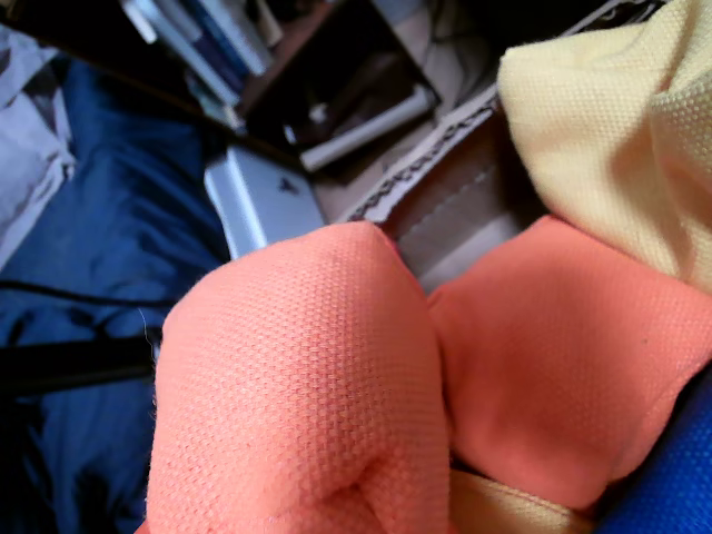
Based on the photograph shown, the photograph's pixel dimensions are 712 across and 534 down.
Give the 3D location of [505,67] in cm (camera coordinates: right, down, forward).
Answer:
(3.8, -5.2, 9.7)

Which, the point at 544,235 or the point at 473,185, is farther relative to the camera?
the point at 473,185

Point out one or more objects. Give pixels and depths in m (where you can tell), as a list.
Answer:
- yellow bag (624, 134): 0.084 m
- box wall (446, 179): 0.136 m
- orange bag (288, 388)

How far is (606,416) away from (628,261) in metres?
0.035

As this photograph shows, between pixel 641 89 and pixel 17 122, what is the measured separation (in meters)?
0.747

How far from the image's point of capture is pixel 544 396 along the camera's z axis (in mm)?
85

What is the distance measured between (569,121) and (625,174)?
0.017m

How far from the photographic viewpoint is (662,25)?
0.080 m

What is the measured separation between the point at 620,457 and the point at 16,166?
753 mm

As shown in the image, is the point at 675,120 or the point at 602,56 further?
the point at 602,56

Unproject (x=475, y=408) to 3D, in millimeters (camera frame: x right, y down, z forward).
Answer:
(29, 32, 91)

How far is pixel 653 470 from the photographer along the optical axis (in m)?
0.070

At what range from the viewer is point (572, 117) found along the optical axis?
3.54 inches

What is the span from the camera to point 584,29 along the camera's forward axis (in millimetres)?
95

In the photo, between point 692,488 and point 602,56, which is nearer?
point 692,488

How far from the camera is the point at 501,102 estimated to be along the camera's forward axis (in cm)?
10.7

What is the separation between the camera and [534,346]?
0.089 meters

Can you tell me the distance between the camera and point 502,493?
90 mm
